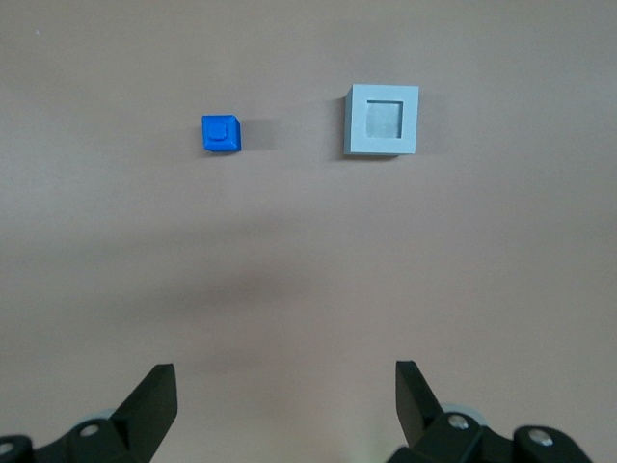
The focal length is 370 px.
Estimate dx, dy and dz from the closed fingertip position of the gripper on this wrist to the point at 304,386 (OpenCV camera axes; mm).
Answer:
(-5, 214, 488)

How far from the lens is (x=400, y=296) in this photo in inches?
24.57

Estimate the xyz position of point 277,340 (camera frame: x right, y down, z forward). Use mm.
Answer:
(-60, 184, 627)

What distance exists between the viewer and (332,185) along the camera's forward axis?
0.594 meters

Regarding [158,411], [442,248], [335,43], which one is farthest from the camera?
[442,248]

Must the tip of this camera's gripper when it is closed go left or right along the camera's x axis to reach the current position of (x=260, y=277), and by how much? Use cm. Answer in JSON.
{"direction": "left", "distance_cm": 7.6}

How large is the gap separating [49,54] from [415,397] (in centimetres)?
68.0

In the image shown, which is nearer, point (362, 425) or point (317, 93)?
point (317, 93)

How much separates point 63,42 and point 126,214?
0.872ft

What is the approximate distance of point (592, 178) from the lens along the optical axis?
60.6 centimetres

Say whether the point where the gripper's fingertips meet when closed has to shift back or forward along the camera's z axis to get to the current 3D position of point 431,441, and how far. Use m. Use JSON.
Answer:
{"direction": "back", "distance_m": 0.061}

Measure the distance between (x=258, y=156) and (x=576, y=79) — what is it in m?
0.513

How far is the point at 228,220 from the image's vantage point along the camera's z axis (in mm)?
595

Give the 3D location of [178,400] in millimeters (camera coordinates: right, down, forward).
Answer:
(-231, 291, 637)

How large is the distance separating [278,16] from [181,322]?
1.655 ft

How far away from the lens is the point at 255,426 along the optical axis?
0.653 m

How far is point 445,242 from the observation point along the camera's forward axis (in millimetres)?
613

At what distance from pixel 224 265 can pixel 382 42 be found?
426 millimetres

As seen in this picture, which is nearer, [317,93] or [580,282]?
[317,93]

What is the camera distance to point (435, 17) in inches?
21.93

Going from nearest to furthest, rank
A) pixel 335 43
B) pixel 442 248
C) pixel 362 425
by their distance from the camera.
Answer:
pixel 335 43
pixel 442 248
pixel 362 425

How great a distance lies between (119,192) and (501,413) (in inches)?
30.00

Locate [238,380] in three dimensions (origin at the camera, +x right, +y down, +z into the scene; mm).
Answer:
(-127, 255, 635)

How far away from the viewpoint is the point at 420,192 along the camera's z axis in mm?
599

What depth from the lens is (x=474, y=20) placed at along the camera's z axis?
56.0 centimetres

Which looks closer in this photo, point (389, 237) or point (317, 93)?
point (317, 93)

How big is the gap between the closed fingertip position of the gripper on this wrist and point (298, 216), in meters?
0.451
